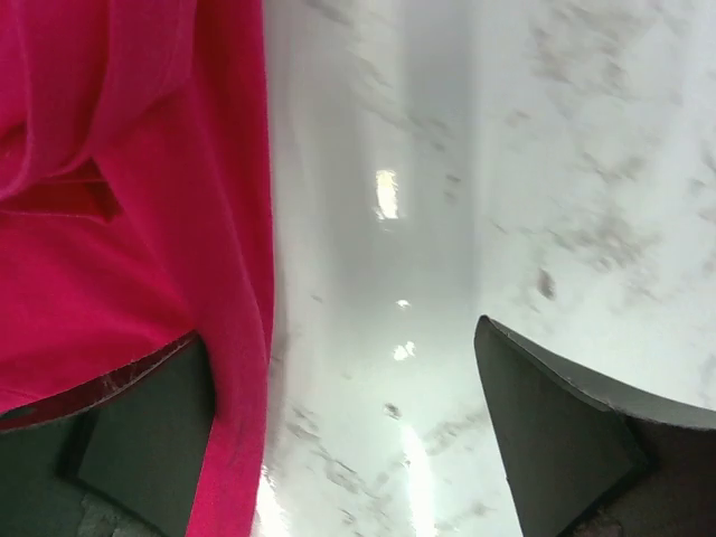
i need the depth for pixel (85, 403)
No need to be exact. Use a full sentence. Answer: Relative to the camera, pixel (85, 403) sits at a depth of 8 centimetres.
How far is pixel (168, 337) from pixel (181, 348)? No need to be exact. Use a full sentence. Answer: Taking depth into account, pixel (168, 337) and pixel (181, 348) are 4 centimetres apart.
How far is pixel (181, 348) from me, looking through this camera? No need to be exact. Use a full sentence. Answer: From the viewpoint of this photo, pixel (181, 348) is 12 centimetres away.
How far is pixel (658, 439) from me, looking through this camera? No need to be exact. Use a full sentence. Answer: Pixel (658, 439) has a depth from the camera of 6 centimetres.
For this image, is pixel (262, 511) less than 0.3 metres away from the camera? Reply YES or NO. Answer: YES
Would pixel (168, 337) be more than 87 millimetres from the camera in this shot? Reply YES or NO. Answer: YES
